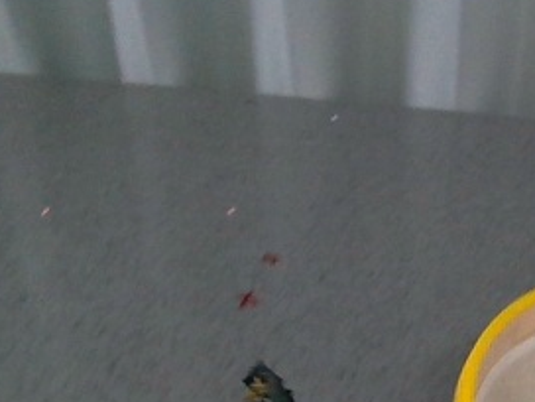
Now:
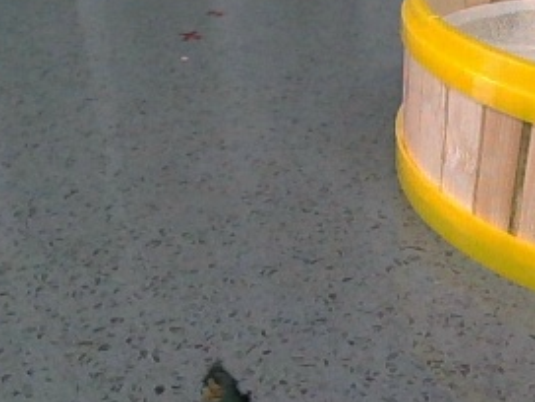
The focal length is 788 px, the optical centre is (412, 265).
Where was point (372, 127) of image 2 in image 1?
out of view
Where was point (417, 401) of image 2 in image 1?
out of view
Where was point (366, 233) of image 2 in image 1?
out of view
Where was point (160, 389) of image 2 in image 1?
out of view
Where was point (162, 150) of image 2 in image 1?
out of view
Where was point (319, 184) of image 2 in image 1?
out of view
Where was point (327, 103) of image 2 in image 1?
out of view
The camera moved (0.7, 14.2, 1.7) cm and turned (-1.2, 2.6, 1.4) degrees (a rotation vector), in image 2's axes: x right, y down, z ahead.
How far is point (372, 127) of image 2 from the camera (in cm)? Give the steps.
Same point in image 1: out of view, so can't triangulate
Depth ≈ 34.0 cm
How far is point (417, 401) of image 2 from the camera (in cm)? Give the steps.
Same point in image 1: out of view, so can't triangulate
Depth ≈ 19.7 cm
